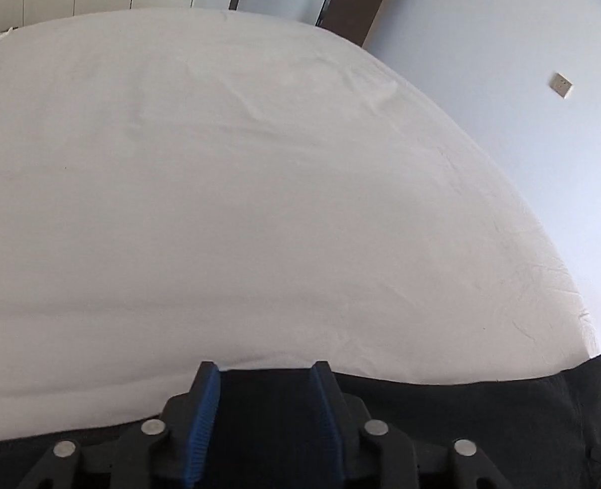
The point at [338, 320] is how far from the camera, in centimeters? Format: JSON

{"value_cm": 20.8}

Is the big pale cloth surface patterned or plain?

It is plain, with some faint wrinkles and creases.

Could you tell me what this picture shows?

A dark two-fingered gripper points over black fabric toward a wide white cloth-covered surface, like a bed, in a room with a pale wall.

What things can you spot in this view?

There is a large white cloth-covered surface, a strip of black fabric, two dark gripper fingers with blue inner faces, a pale wall with a small plate on it, and some pale panels at the back.

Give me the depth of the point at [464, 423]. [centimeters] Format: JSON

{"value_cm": 16.9}

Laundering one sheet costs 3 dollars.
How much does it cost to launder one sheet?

3 dollars

